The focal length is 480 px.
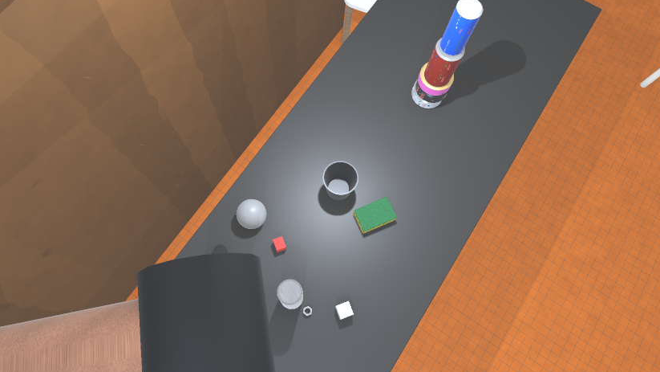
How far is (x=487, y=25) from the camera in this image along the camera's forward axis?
1.370 m

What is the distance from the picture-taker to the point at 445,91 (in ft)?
3.933

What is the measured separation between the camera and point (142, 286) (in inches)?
14.87

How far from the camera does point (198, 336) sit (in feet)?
1.145

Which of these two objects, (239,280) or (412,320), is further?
(412,320)

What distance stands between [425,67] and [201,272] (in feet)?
3.178

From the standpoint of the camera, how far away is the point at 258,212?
3.619ft

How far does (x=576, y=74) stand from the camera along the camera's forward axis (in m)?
2.215

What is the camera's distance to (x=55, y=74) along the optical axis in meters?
0.884

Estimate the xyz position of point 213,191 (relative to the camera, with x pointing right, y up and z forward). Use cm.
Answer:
(-48.3, -2.3, 196.5)

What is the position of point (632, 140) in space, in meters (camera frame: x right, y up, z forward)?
(1.330, 0.202, 2.121)

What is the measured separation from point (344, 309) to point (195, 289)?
0.757 m

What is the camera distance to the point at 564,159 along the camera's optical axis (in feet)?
6.819

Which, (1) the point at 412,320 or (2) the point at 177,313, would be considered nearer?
(2) the point at 177,313

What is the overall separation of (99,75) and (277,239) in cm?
52.7

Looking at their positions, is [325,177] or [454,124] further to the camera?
[454,124]

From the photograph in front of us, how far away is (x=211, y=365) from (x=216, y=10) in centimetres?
108.7

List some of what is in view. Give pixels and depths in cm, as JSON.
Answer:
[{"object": "cup", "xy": [340, 179], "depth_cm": 120.1}, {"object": "can", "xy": [461, 26], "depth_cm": 96.7}]
